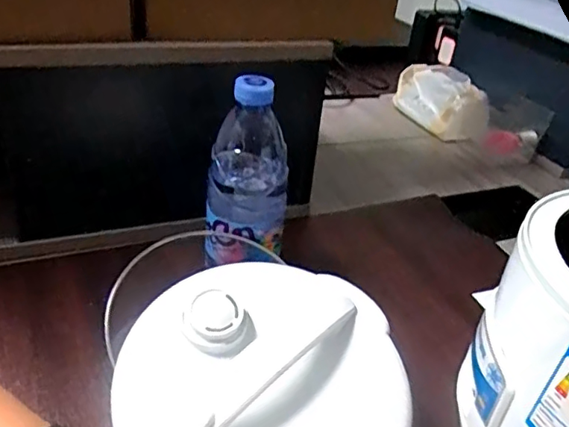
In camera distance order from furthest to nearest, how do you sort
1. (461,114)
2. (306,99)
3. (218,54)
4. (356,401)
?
(461,114), (306,99), (218,54), (356,401)

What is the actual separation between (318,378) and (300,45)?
1.092 feet

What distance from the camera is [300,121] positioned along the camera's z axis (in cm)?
60.8

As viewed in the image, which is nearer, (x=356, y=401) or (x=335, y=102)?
(x=356, y=401)

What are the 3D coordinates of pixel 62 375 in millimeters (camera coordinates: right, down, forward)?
(-171, 125, 434)

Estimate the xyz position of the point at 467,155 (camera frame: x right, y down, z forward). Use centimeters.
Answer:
(29.3, -9.3, 90.2)

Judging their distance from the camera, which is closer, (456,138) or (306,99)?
(306,99)

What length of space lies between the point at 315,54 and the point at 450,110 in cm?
41.2

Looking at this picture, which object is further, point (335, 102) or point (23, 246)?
point (335, 102)

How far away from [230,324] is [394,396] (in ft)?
0.41

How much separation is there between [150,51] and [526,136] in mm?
613

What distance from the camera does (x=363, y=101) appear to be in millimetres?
1071

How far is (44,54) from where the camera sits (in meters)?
0.46

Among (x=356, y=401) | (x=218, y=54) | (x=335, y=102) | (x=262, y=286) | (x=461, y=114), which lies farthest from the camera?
(x=335, y=102)

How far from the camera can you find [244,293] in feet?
1.38

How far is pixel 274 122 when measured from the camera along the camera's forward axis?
0.47 m

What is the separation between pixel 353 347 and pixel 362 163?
48.8 centimetres

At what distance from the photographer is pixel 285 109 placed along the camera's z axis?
59.7 cm

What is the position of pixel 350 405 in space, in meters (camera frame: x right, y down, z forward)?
(0.044, 0.129, 0.379)

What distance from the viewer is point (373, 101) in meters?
1.09

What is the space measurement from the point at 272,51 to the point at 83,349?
32.7cm

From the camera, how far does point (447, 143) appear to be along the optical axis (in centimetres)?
92.6

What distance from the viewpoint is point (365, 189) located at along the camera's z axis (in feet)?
2.59
